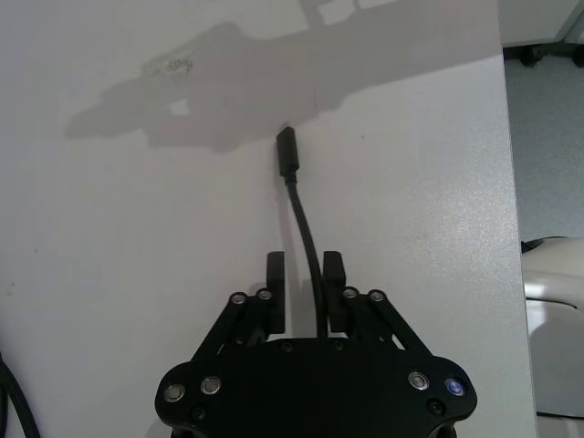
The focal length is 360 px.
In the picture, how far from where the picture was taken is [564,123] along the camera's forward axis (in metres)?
1.012

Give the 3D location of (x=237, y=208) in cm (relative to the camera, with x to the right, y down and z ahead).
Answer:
(-3.1, -0.7, 20.9)

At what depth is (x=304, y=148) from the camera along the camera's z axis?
0.716 feet

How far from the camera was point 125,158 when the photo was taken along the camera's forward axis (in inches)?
8.52

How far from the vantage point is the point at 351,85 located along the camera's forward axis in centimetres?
23.1

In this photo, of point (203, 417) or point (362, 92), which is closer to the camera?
point (203, 417)

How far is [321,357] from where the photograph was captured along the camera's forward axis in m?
0.110

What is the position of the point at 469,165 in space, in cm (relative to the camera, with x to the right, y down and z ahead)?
(10.6, -3.3, 21.1)

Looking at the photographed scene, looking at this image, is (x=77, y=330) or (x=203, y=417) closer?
(x=203, y=417)

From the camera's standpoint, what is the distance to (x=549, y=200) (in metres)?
0.961

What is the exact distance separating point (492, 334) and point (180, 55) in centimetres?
24.9

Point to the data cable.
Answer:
[287,153]

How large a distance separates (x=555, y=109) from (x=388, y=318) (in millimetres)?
1199

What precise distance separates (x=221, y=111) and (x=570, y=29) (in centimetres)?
114.1

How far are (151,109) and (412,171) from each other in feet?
0.542

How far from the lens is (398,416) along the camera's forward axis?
93 millimetres

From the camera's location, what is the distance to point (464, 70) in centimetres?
23.1
